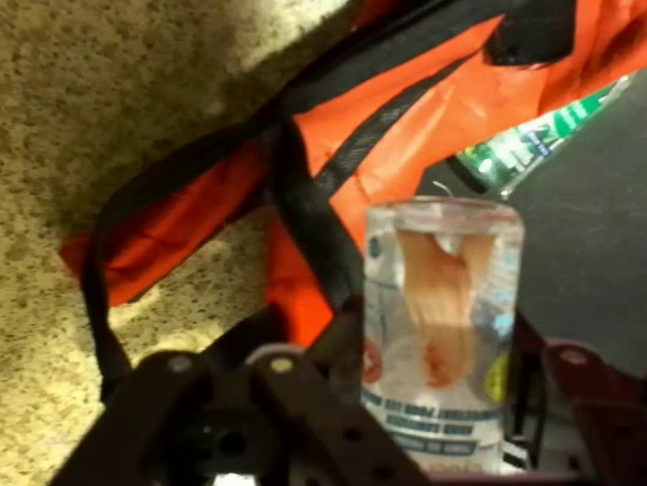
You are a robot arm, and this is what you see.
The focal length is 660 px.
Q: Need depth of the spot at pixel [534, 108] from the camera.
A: about 29.3 centimetres
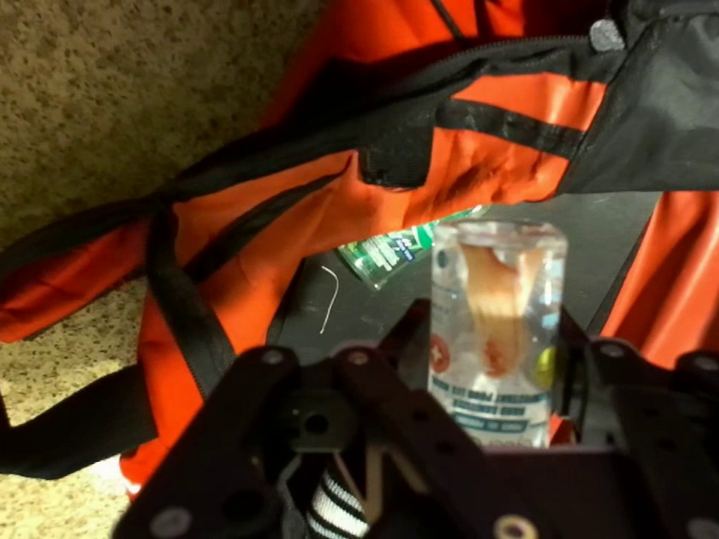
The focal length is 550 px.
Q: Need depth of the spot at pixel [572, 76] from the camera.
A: about 21.9 centimetres
